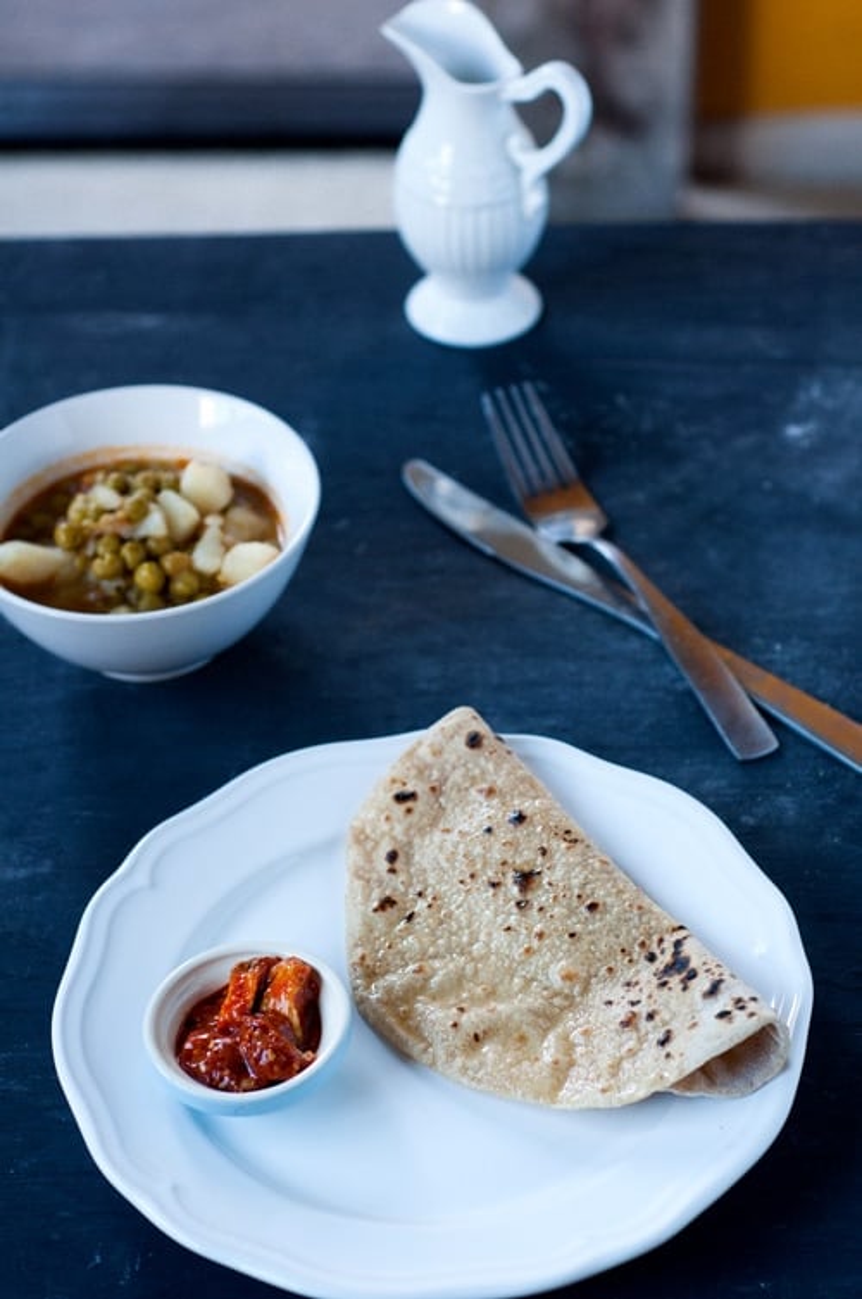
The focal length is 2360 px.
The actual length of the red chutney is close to 5.0 cm.
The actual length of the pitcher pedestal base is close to 6.2 cm.
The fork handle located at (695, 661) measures 1.5 cm across.
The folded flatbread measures 8.9 cm across.
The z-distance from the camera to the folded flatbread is 77.3 cm.
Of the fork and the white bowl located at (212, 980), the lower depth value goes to the white bowl.
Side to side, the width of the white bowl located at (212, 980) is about 6.4 cm.
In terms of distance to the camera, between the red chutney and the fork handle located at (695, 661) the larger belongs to the fork handle.
